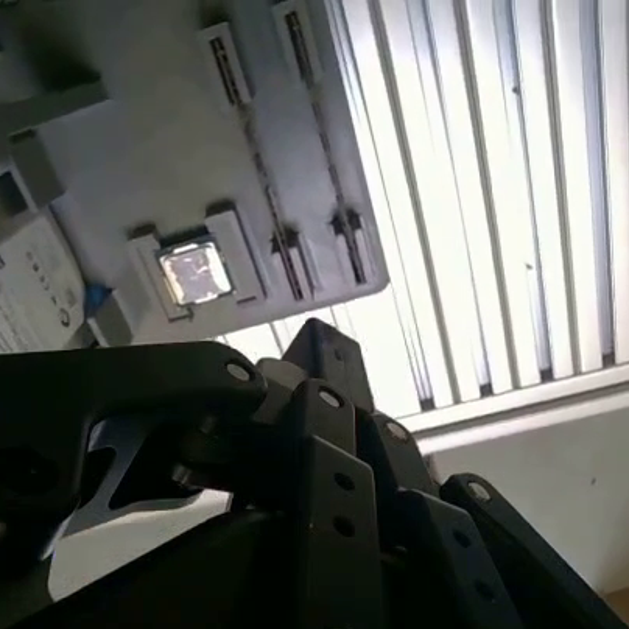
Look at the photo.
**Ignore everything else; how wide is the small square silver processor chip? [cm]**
The small square silver processor chip: about 3 centimetres.

